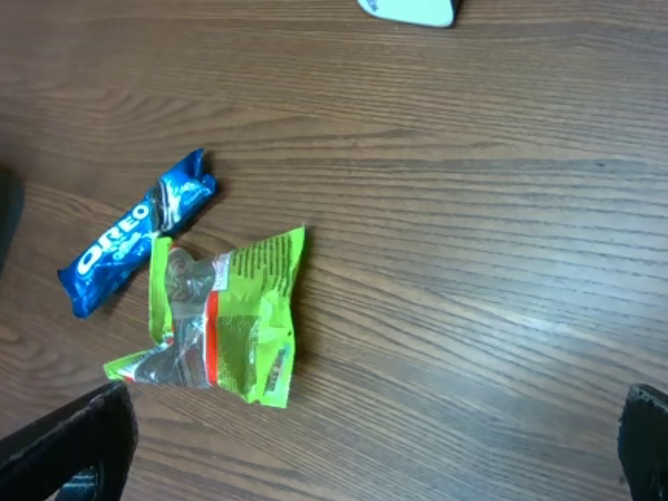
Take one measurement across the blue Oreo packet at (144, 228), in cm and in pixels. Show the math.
Actual span ≈ 17.3 cm
Edges: (71, 297), (206, 172)
Apparent span = sqrt((206 - 71)^2 + (297 - 172)^2) = 184 px
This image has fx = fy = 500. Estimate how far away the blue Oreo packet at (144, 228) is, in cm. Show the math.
Distance from the camera = focal length * actual span / apparent span = 500 * 17.3 / 184 = 47.0 cm
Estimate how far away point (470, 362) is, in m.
0.358
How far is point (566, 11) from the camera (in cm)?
38.0
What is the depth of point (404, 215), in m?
0.398
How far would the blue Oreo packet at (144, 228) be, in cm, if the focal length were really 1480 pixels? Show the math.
Distance from the camera = focal length * actual span / apparent span = 1480 * 17.3 / 184 = 139.2 cm
